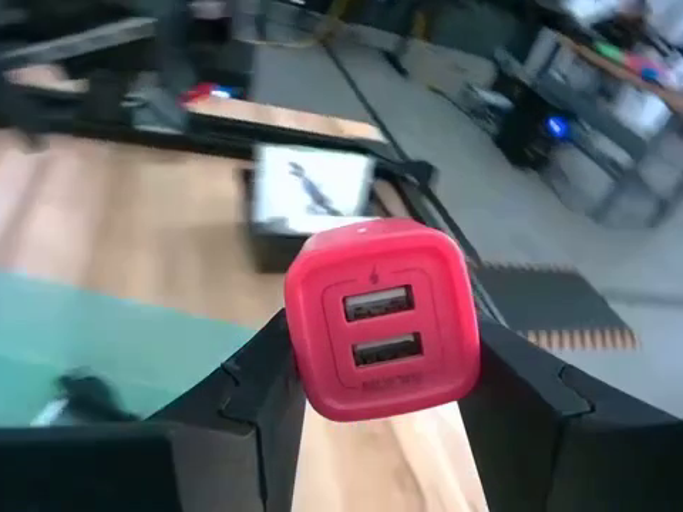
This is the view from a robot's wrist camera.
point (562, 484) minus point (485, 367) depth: -0.02 metres
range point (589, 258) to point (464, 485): 2.55 metres
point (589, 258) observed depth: 2.53 metres
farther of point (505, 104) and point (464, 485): point (505, 104)
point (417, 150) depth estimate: 2.94 metres
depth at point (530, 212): 2.76 metres
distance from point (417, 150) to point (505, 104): 1.26 metres
